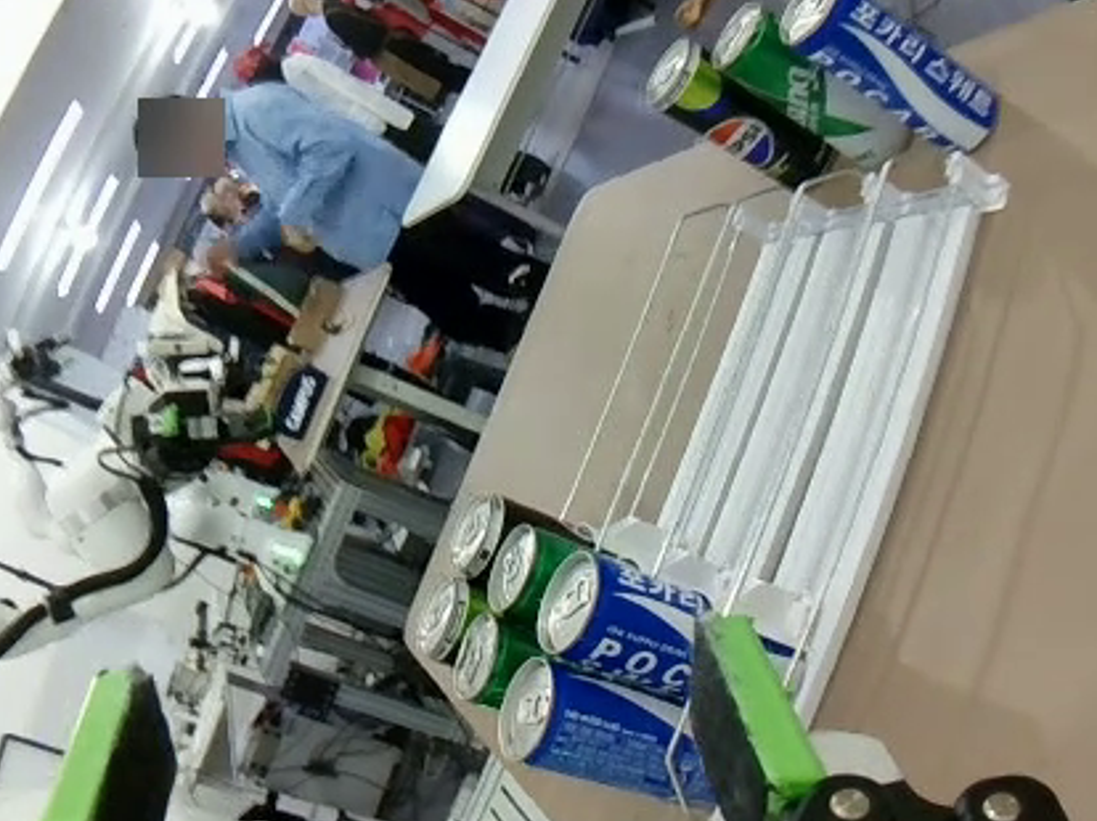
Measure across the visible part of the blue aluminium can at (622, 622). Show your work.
Physical size ≈ 5.2 cm
Edges: (604, 675), (640, 573)
Size in the image = √((640 − 604)² + (675 − 573)²) = 108 px
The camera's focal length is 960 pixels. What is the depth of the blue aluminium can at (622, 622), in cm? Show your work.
Distance from the camera = focal length × physical size ÷ size in the image = 960 × 5.2 ÷ 108 = 46.2 cm
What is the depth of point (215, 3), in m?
4.759
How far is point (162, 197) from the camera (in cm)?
559.9
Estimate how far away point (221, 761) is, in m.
2.755
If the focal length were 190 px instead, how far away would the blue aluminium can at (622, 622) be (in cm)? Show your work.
Distance from the camera = focal length × physical size ÷ size in the image = 190 × 5.2 ÷ 108 = 9.1 cm
